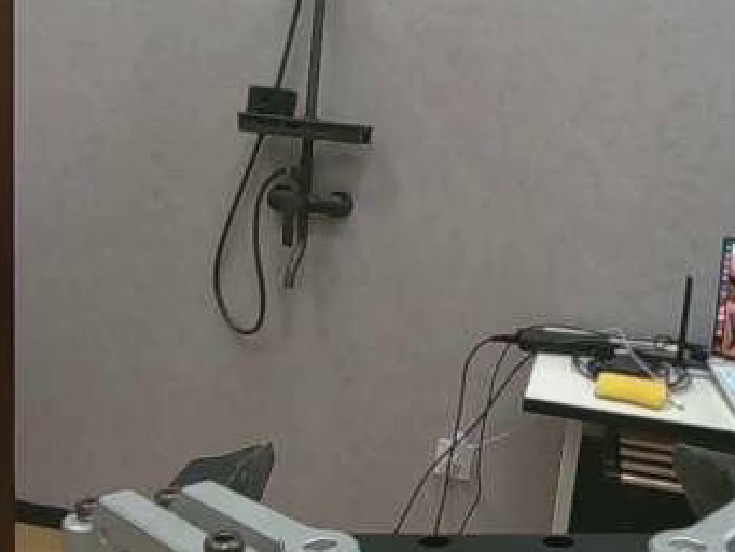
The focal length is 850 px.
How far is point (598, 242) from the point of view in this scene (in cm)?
174.5

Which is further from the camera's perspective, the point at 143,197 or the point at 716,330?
the point at 143,197

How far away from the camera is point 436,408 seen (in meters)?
1.906

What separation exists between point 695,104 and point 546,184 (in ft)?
1.110

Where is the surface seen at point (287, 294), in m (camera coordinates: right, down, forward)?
(-0.179, 0.041, 1.955)

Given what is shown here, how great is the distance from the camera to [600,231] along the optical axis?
68.50 inches

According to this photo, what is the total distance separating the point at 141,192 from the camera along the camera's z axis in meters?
2.010

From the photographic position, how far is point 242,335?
2.002m

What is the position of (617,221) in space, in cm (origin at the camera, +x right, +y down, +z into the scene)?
(52.4, -11.6, 172.8)

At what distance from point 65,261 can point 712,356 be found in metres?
1.493

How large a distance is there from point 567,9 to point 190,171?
0.910 m

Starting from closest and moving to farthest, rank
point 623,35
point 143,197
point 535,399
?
point 535,399
point 623,35
point 143,197

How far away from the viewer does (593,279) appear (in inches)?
69.35

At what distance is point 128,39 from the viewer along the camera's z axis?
195.2 centimetres

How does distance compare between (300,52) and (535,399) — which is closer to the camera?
(535,399)

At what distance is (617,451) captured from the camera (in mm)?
1349

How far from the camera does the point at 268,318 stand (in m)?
1.977

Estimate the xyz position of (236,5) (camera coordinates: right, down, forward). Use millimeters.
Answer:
(-286, -596, 1869)

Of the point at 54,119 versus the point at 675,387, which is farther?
the point at 54,119

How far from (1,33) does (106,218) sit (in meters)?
1.009

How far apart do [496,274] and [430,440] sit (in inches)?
16.42

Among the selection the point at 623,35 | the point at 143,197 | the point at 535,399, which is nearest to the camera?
the point at 535,399

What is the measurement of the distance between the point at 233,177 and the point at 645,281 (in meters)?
0.939
